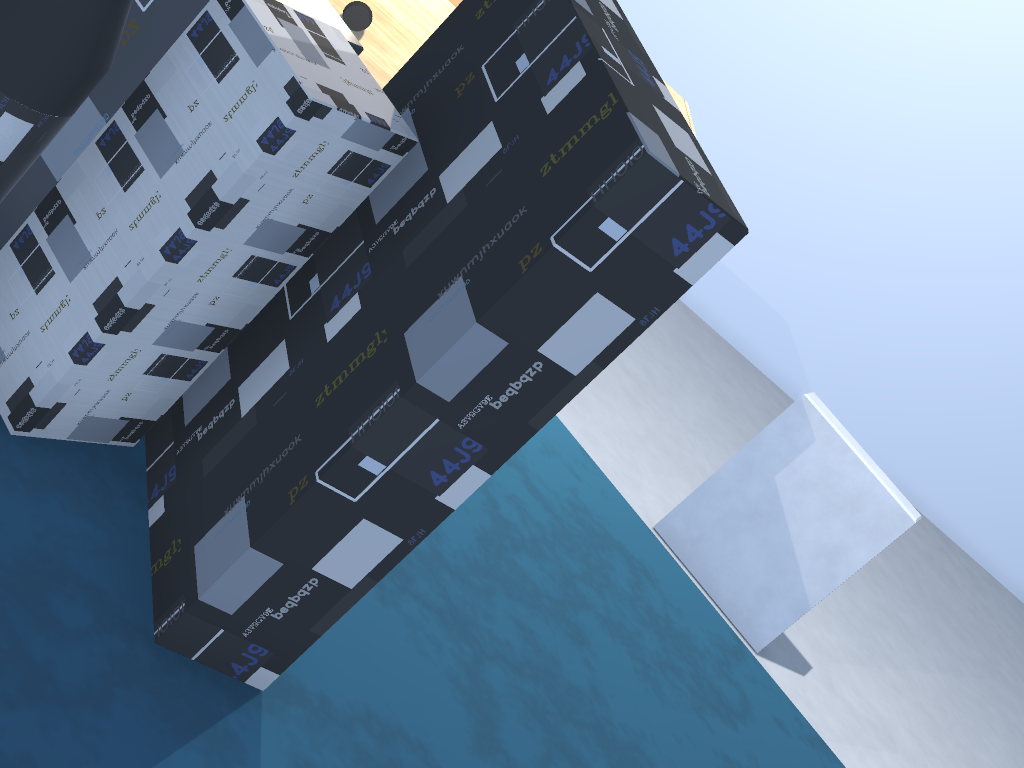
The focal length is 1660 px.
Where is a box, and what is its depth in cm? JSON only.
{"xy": [429, 327], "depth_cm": 61.1}
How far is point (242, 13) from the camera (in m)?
0.637
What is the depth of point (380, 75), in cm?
156.4
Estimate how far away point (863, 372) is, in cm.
419.5
